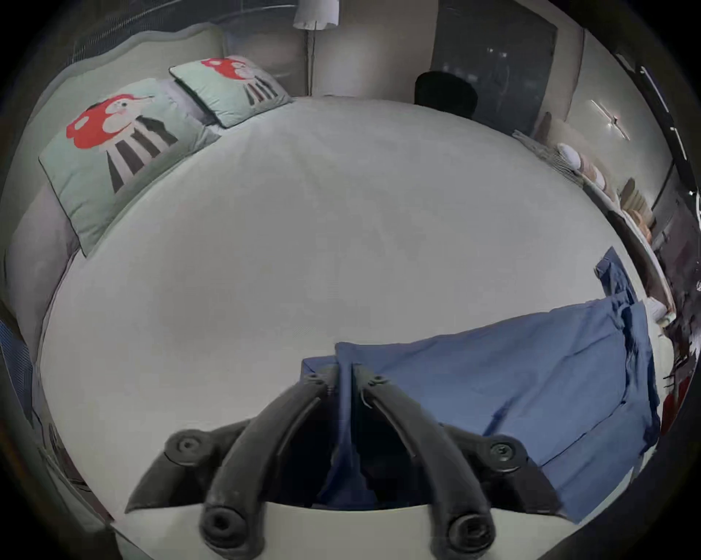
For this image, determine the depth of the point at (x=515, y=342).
around 122 millimetres
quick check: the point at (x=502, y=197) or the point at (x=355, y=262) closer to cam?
the point at (x=355, y=262)
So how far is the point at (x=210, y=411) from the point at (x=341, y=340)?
around 100 millimetres
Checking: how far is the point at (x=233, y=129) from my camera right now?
around 428 millimetres
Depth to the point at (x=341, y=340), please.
around 126 millimetres
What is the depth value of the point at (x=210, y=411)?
around 94 millimetres
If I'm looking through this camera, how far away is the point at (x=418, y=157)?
around 290 millimetres
